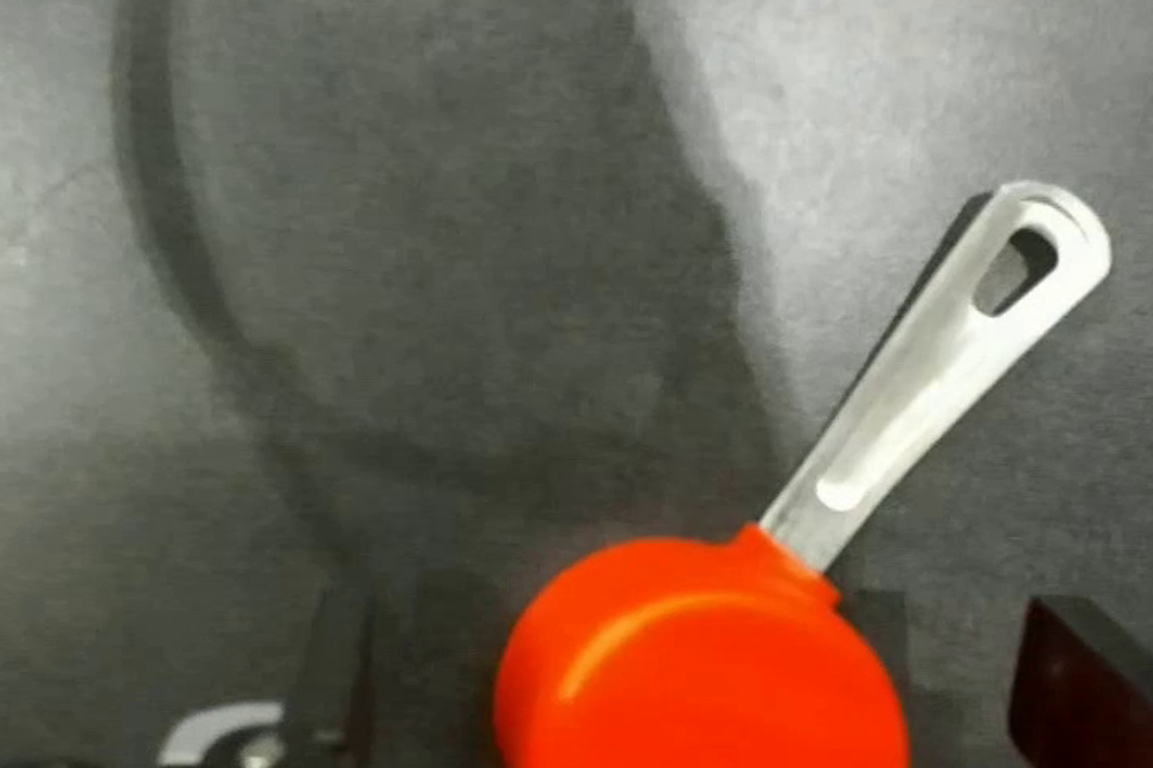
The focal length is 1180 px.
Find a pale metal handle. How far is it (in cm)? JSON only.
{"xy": [922, 369], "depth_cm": 18.1}
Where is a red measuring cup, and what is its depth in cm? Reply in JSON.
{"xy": [706, 730], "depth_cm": 14.9}
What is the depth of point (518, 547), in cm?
18.3
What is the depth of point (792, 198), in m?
0.18
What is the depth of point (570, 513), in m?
0.18
